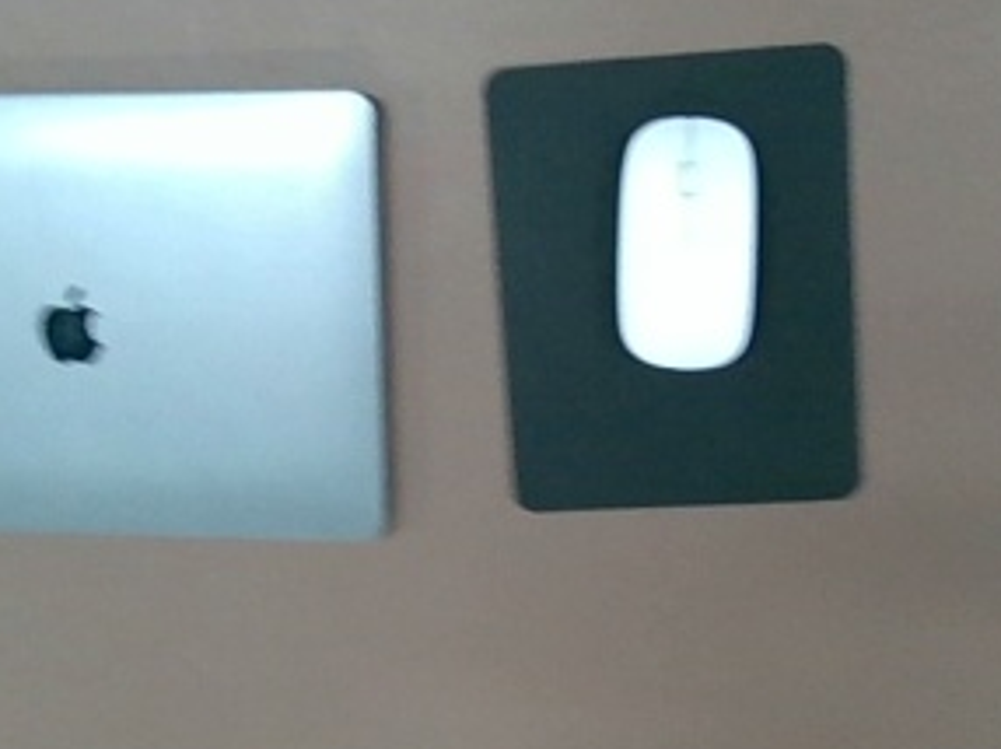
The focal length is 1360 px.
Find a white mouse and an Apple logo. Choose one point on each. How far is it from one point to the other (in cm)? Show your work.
White mouse: pixel (691, 162), depth: about 60.5 cm
Apple logo: pixel (68, 327), depth: about 64.6 cm
Gap in the image plane: about 30.1 cm
Depth gap = 64.6 - 60.5 = 4.1 cm
Straight-line distance = sqrt(gap in the image plane^2 + depth gap^2) = sqrt(30.1^2 + 4.1^2) = 30.4 cm
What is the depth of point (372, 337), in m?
0.63
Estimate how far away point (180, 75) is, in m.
0.63
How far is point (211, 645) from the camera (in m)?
0.68
